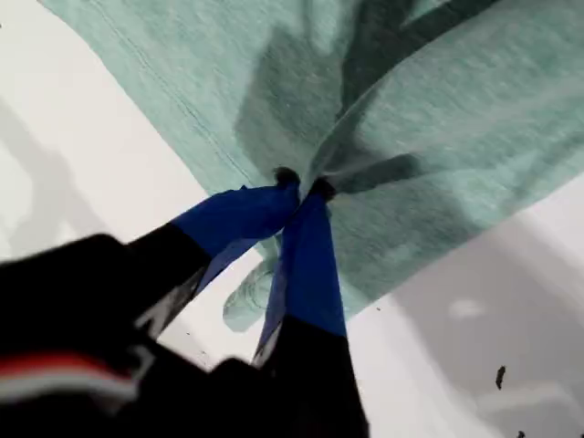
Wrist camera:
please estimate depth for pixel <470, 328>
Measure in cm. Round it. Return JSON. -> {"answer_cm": 16}
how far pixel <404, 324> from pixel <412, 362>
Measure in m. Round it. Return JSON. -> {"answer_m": 0.02}
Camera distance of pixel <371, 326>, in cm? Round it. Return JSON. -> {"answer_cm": 18}
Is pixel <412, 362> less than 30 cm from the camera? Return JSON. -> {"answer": true}
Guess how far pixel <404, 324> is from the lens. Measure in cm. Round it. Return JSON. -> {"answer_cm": 18}
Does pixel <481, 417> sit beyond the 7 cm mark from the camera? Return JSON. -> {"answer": true}
